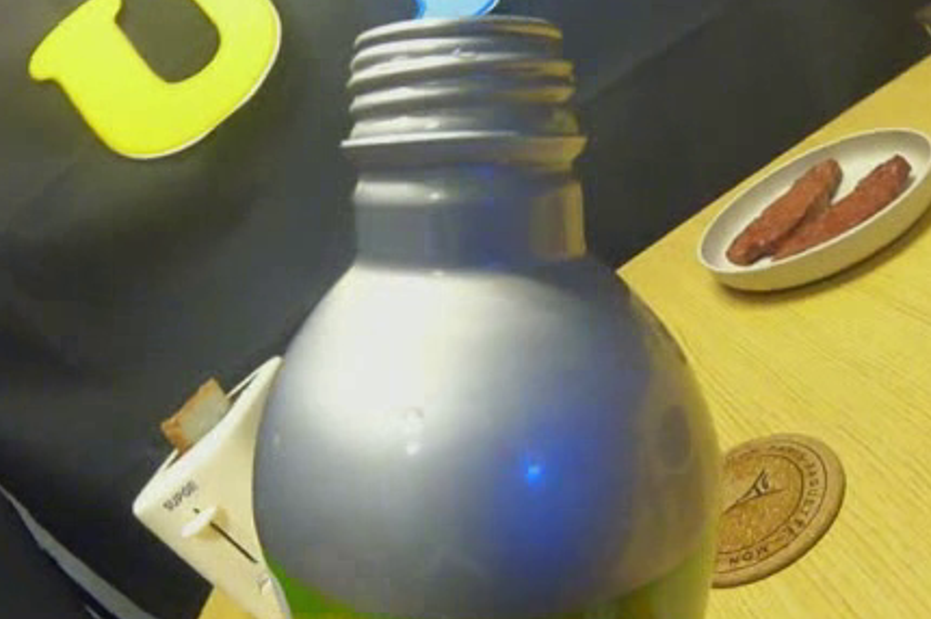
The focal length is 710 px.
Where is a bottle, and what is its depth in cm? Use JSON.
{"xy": [483, 483], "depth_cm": 7.4}
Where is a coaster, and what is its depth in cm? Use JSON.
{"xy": [778, 505], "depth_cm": 30.2}
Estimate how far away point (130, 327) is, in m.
0.77
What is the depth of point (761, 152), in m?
0.75
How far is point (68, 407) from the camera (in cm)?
78.4
